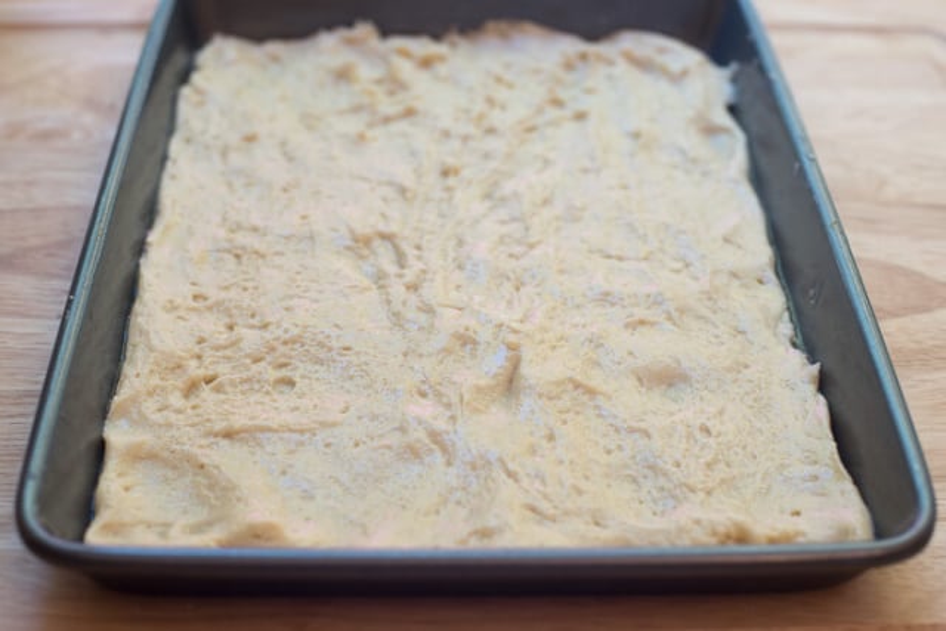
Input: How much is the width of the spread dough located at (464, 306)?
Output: Something like 0.215 meters.
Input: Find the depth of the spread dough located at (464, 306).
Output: About 0.457 meters.
